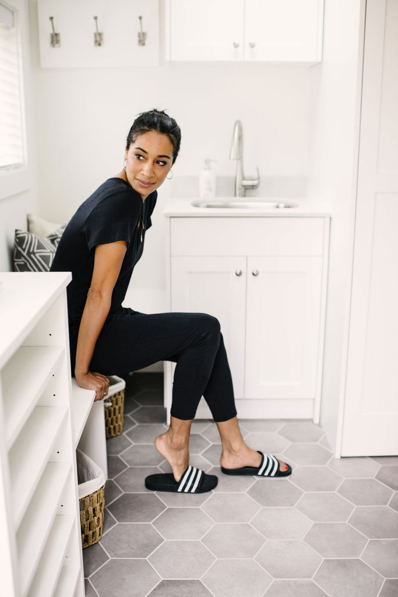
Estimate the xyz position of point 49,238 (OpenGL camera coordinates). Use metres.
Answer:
(-0.67, 0.27, -2.55)

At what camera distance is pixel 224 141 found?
115 inches

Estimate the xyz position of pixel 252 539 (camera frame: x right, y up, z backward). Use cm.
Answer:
(18, -80, -189)

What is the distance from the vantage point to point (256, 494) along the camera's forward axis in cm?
214

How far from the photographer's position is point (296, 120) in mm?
2908

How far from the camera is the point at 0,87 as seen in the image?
2.42 m

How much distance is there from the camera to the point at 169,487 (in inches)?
84.7

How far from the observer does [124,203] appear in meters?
1.79

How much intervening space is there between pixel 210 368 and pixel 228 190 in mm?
1222

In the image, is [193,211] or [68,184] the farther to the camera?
[68,184]

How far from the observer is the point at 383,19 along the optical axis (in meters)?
2.01

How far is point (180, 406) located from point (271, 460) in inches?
18.0

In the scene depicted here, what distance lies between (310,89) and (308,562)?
2.18 metres

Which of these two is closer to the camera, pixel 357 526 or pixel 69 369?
pixel 69 369

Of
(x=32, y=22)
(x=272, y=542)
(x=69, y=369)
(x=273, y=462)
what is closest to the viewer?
(x=69, y=369)

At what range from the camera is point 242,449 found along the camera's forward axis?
89.2 inches

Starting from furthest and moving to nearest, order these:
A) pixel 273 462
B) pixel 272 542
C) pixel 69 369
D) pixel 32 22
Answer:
pixel 32 22 > pixel 273 462 > pixel 272 542 > pixel 69 369

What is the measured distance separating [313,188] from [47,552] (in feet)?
6.83

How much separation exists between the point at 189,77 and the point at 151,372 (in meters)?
1.60

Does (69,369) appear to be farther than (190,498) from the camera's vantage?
No

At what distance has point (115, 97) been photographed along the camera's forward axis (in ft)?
9.34

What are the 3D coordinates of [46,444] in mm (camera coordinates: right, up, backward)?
(-333, -318, -1235)

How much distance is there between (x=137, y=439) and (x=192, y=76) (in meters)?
1.78
